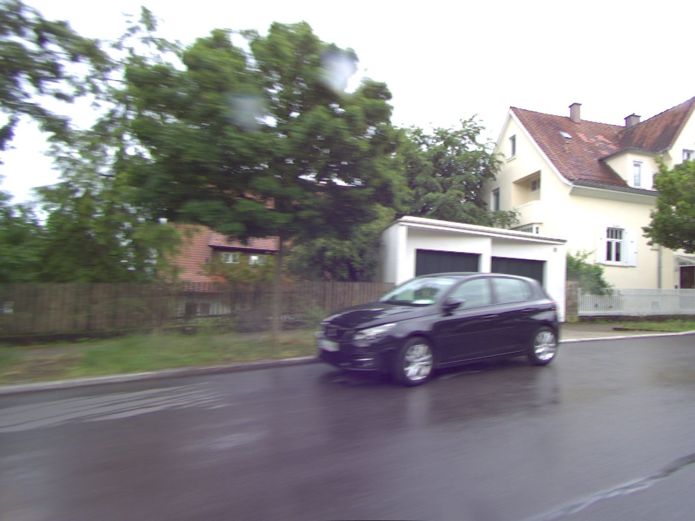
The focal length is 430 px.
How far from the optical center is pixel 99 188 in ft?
37.7

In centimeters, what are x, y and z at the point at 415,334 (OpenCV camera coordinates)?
(94, 97, 576)

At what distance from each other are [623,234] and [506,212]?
17.8ft

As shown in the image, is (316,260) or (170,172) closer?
(170,172)

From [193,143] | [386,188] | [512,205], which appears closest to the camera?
[193,143]

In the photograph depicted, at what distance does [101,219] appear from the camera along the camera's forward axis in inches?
444

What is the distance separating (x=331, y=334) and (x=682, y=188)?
13729 millimetres

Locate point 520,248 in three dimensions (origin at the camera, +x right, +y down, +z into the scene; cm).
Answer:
(611, -43, 1474)

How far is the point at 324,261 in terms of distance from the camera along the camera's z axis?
13.3 m

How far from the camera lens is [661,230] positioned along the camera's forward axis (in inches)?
547

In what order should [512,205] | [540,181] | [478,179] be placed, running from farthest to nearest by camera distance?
1. [478,179]
2. [512,205]
3. [540,181]

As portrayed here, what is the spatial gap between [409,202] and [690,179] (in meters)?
12.6

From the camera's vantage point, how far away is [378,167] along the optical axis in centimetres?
769

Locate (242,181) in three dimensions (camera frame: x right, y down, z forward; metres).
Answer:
(-1.70, -1.23, 7.10)

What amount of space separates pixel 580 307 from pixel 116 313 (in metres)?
14.9

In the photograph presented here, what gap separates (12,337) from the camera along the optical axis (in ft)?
29.8

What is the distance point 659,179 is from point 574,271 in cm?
408

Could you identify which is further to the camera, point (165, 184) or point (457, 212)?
point (457, 212)

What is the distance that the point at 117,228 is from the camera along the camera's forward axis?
1172 centimetres

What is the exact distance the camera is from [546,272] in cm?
1486

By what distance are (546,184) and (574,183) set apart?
2.03 meters

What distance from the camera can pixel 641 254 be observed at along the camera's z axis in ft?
63.1

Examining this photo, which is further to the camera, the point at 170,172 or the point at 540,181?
the point at 540,181
